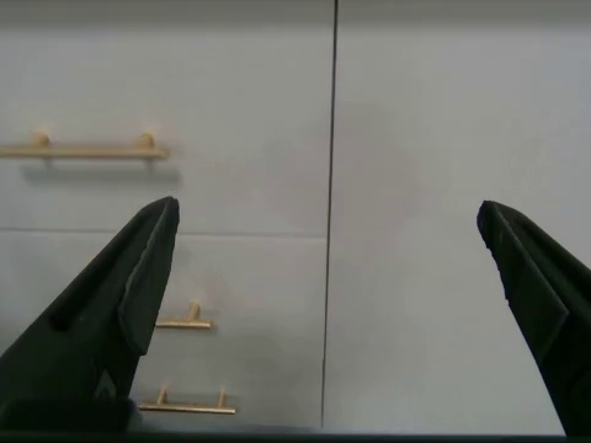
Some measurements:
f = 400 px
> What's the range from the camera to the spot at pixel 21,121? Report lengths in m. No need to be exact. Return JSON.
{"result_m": 0.34}
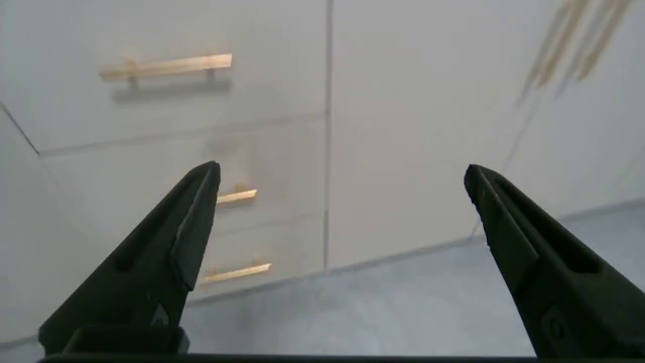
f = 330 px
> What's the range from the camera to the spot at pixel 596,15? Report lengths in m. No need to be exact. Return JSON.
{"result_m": 0.58}
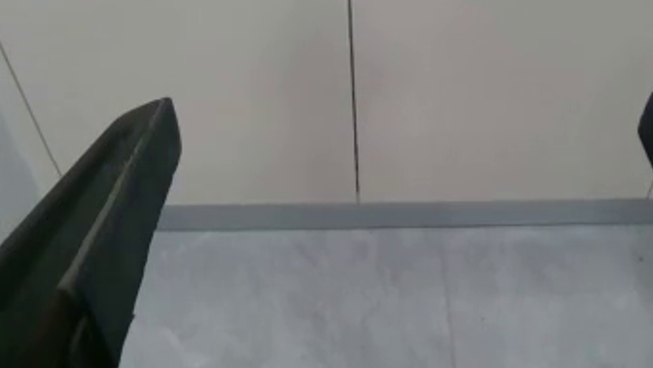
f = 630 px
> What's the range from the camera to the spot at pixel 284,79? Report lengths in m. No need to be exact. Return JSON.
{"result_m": 0.77}
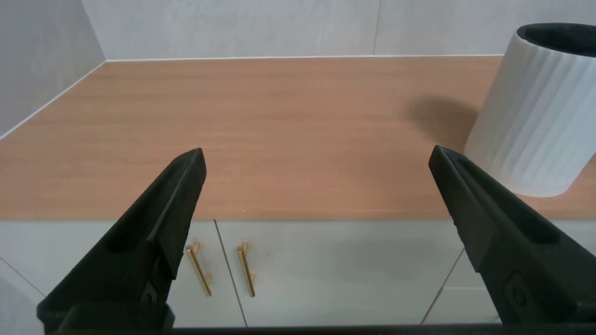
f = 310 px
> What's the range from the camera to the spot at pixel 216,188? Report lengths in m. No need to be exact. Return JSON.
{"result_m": 0.47}
